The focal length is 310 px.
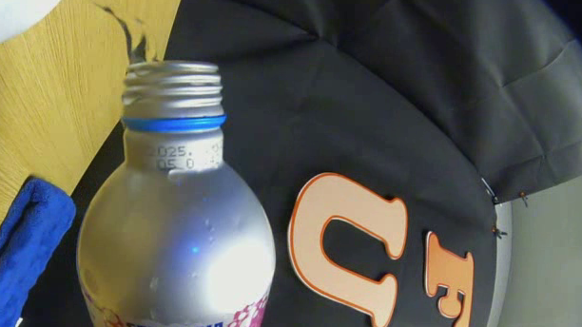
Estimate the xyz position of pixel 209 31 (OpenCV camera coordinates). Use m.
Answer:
(-0.129, -0.296, 0.531)

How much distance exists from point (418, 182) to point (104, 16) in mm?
727

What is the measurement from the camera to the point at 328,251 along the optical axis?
0.511m

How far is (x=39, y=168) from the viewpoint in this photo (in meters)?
0.242

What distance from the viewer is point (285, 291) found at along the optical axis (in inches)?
17.26

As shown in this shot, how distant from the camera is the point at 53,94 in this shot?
0.713ft

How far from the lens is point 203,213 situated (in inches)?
2.59

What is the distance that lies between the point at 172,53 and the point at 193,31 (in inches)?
2.60

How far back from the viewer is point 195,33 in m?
0.525

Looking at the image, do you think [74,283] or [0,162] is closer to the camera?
[0,162]

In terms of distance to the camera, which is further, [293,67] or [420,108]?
[420,108]

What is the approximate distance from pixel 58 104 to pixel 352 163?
535 millimetres

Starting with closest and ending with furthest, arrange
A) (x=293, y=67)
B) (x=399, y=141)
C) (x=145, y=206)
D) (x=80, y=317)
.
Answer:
(x=145, y=206)
(x=80, y=317)
(x=293, y=67)
(x=399, y=141)

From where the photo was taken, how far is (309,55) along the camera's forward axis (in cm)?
58.4

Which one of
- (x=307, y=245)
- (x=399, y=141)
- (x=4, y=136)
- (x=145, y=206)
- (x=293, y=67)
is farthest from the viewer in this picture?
(x=399, y=141)

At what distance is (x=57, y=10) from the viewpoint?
162mm

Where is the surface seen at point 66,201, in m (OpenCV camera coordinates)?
(-0.272, 0.046, 0.296)

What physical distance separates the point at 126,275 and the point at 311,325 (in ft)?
1.512

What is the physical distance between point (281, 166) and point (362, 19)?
0.437m

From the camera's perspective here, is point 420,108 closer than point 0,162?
No

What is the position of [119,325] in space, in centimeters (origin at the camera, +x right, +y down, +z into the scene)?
(-4.0, 4.6, 5.7)

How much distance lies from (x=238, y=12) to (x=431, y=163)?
60.1 cm

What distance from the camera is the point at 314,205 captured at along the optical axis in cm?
54.1
